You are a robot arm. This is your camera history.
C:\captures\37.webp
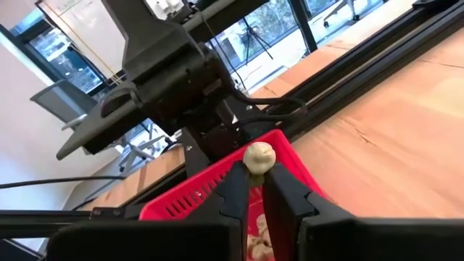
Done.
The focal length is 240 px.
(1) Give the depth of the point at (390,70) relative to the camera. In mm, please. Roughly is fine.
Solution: 274
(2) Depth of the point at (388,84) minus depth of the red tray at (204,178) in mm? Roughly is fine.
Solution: 44
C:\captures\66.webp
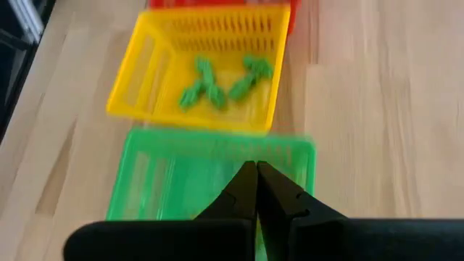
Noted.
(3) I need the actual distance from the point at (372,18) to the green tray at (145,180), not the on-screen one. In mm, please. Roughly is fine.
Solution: 266
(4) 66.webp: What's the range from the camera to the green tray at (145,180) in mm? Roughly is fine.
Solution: 211
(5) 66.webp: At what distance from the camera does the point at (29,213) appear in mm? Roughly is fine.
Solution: 276
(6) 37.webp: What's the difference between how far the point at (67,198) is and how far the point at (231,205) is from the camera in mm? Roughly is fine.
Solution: 2785
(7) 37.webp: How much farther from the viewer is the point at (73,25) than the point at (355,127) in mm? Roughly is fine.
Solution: 2041
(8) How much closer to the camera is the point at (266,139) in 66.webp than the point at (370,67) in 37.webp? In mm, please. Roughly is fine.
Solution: 115
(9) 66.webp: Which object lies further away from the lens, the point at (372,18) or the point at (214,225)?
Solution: point at (372,18)
